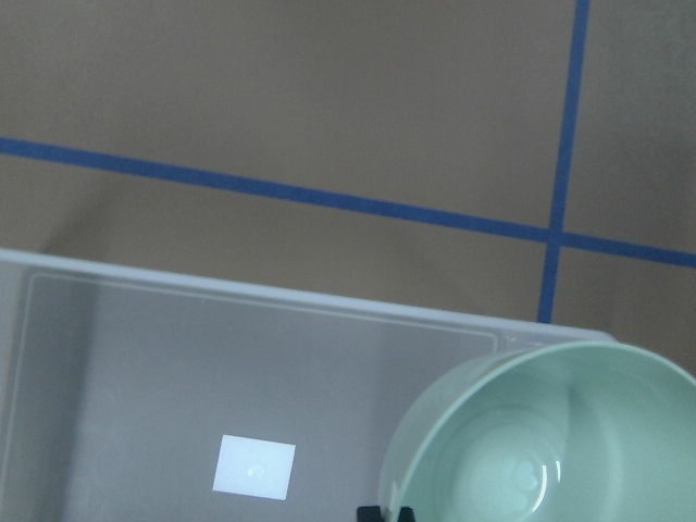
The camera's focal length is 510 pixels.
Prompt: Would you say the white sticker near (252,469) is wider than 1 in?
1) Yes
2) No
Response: 1)

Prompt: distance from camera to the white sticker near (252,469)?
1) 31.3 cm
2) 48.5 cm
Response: 1)

